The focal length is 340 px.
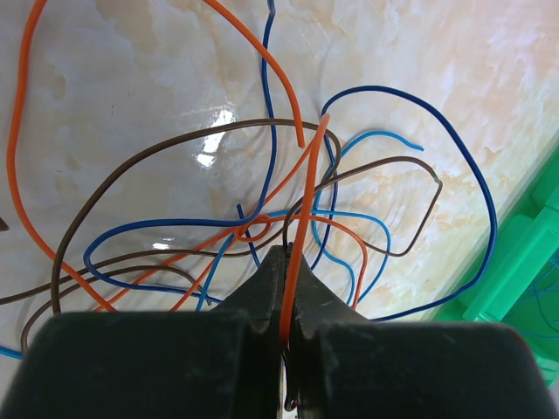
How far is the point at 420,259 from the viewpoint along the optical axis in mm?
263

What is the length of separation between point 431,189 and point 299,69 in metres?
0.14

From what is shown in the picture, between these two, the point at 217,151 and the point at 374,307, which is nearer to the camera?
the point at 217,151

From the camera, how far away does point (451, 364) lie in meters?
0.03

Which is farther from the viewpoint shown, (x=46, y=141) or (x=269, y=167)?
(x=269, y=167)

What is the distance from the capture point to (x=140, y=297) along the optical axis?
0.468 feet

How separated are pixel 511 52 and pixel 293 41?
160 millimetres

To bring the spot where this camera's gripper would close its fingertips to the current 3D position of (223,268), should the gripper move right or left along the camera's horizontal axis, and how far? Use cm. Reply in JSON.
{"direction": "left", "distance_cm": 3.0}

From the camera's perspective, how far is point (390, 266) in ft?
0.80

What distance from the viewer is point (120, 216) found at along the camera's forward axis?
123 mm

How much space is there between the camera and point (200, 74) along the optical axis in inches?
4.59

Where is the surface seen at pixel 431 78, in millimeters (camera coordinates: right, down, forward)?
(78, -70, 179)

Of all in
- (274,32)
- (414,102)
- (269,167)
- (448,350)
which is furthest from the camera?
(414,102)

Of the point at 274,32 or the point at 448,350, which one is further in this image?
the point at 274,32

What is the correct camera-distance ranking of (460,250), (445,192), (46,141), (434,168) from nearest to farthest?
(46,141)
(434,168)
(445,192)
(460,250)

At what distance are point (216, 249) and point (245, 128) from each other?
55 millimetres

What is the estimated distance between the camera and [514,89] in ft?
0.74

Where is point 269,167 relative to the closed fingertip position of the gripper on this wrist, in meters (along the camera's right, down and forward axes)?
(-0.007, -0.038, 0.000)

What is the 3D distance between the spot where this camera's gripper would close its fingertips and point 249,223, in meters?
0.02

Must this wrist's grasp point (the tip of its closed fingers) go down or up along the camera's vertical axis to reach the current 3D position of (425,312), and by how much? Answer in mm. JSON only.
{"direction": "down", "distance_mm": 75}

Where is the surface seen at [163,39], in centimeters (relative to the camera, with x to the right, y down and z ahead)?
(-3.8, -5.3, 10.6)

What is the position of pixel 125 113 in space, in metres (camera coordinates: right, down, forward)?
(-0.051, -0.031, 0.109)

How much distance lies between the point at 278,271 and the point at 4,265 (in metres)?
0.09

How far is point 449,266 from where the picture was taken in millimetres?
299

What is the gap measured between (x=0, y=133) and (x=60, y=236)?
0.121 ft

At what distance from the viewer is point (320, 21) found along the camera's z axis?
0.431 feet

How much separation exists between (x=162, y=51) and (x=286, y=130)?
0.06 m
